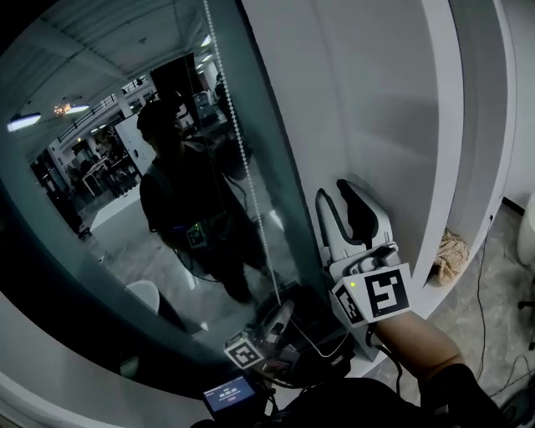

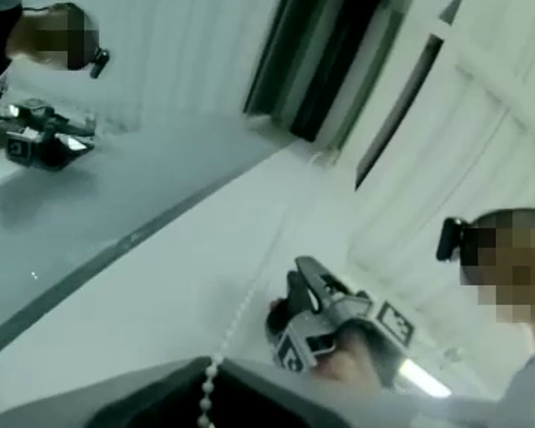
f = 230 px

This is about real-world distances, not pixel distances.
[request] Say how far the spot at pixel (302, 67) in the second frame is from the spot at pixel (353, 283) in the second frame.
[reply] About 1426 millimeters.
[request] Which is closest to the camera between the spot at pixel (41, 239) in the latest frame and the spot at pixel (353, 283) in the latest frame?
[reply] The spot at pixel (41, 239) in the latest frame.
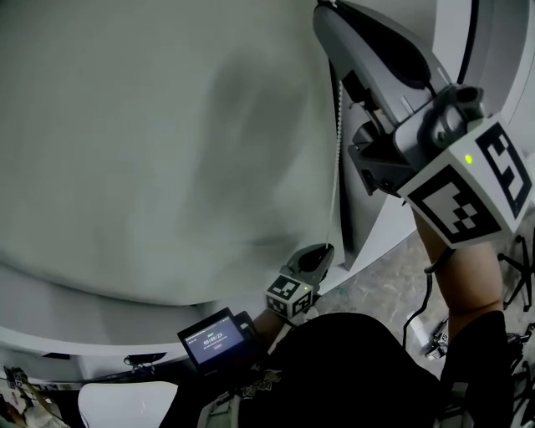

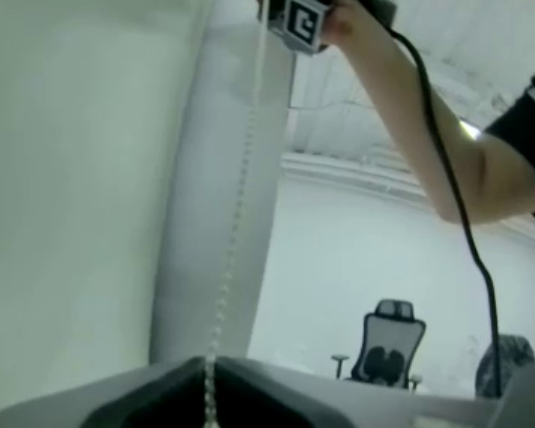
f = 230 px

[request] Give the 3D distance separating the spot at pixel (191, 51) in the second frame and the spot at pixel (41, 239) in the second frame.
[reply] About 1875 millimeters.
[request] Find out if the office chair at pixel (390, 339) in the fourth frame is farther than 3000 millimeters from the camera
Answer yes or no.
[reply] No.
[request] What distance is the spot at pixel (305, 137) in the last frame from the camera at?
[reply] About 2532 millimeters.
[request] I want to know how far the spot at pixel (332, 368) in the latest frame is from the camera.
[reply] About 1919 millimeters.
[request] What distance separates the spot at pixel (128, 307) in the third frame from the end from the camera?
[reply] About 227 millimeters.
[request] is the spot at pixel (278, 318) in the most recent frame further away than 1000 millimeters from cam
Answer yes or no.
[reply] Yes.
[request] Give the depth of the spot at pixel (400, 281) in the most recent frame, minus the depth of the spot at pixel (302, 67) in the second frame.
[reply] 1228 millimeters.
